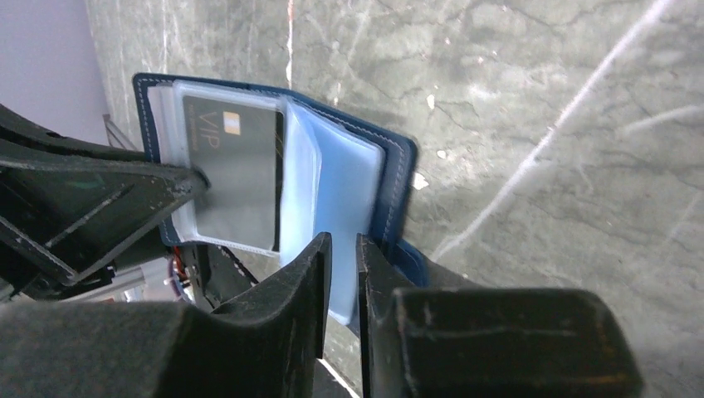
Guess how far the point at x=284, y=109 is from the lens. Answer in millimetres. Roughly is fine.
170
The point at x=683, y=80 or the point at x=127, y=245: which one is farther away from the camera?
point at x=127, y=245
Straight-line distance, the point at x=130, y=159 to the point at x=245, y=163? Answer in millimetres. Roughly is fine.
64
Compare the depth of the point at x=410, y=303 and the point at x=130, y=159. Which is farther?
point at x=130, y=159
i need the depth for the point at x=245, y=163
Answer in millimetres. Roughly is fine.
189
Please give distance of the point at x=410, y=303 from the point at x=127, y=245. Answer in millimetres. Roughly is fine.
206
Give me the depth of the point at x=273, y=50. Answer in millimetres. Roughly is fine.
180
